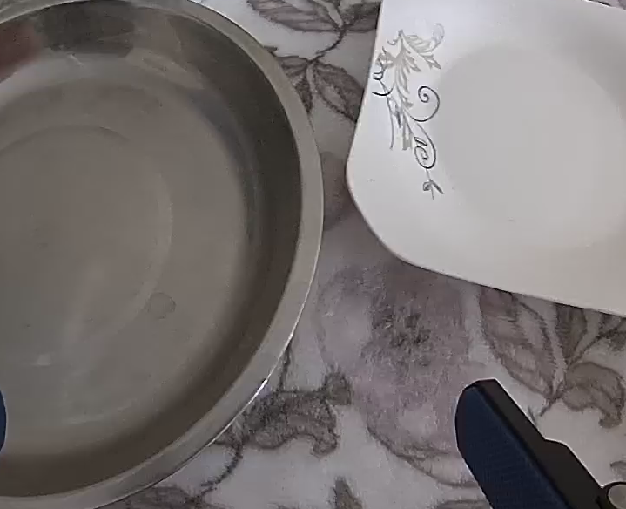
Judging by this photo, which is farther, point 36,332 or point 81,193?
point 81,193

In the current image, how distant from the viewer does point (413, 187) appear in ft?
0.667

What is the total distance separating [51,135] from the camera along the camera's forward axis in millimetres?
230

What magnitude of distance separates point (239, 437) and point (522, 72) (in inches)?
8.25

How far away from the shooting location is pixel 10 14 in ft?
0.716

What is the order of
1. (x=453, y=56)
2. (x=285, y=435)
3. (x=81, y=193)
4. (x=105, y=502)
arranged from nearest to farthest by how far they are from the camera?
(x=105, y=502), (x=285, y=435), (x=81, y=193), (x=453, y=56)

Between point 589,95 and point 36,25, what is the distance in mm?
281

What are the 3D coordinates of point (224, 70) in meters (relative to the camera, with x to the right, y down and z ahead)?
(-0.037, -0.079, 0.217)

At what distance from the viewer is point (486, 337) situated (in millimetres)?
200

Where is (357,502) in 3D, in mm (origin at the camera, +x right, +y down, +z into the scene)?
(18, 88, 178)

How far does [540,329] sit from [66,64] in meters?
0.255

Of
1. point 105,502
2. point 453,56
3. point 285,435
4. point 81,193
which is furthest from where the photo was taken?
point 453,56

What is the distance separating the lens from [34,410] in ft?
0.605

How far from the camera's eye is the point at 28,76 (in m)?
0.238

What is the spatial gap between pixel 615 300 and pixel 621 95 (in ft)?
0.392

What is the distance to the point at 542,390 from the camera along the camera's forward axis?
0.193 m

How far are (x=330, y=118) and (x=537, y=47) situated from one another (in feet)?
0.391

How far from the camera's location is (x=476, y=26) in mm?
243

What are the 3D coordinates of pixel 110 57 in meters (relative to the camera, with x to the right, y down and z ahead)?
(-0.099, -0.099, 0.240)

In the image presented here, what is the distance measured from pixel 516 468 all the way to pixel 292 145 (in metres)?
0.138

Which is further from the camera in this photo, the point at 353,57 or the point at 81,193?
the point at 353,57

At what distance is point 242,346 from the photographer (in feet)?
0.609
